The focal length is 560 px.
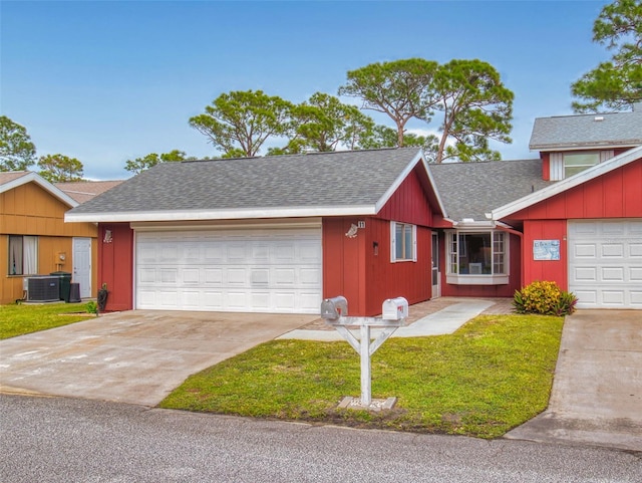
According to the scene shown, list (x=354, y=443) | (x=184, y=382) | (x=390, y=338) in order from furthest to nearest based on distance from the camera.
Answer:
(x=390, y=338) → (x=184, y=382) → (x=354, y=443)

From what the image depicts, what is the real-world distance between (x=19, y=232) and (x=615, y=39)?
25.5 metres

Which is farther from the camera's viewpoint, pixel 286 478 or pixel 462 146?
pixel 462 146

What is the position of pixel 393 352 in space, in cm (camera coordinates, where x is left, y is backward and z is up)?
(-107, -821, -163)

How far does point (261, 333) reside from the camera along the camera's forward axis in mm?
10078

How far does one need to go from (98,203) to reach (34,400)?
8151mm

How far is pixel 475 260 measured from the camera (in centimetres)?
1750

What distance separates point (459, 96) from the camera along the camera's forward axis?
30656 mm

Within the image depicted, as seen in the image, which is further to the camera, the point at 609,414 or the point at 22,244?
the point at 22,244

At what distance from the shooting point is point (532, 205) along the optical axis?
12.8 metres

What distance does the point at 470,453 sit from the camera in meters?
4.55

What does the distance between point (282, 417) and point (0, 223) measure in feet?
46.1

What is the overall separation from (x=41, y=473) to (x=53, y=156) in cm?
4638

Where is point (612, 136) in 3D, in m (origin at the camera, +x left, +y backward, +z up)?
(-9.34, -17.94, 3.38)

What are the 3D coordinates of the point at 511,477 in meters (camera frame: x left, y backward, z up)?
(-1.38, -4.06, -1.71)

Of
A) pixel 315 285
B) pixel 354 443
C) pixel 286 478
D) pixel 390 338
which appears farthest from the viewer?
pixel 315 285

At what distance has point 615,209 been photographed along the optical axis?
1209cm

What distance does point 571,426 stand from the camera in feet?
17.1

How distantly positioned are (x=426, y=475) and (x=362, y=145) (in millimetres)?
30489

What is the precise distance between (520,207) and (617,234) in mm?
2137

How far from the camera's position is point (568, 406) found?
5828mm

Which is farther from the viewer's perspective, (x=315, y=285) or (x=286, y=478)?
(x=315, y=285)

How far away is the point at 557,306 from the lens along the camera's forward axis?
38.9 feet
